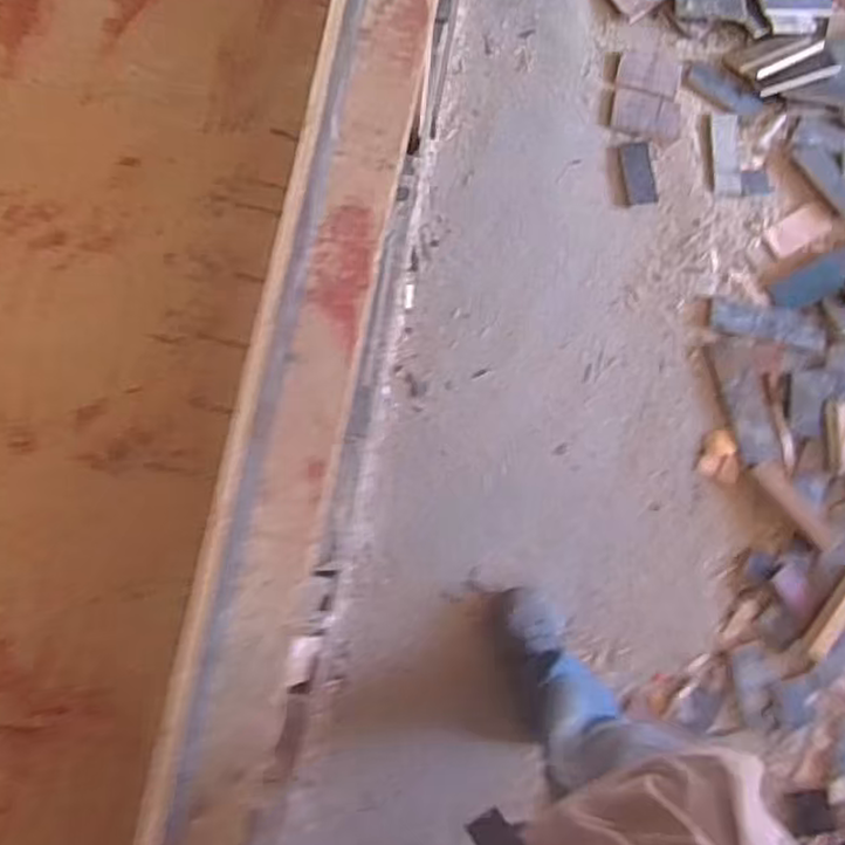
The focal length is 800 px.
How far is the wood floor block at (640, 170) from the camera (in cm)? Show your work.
Edges: (631, 141), (643, 206)
Physical span ~ 13.8 cm
Apparent span = sqrt((643 - 631)**2 + (206 - 141)**2) = 66 px
Depth = focal length * physical span / apparent span = 800 * 13.8 / 66 = 167.3 cm
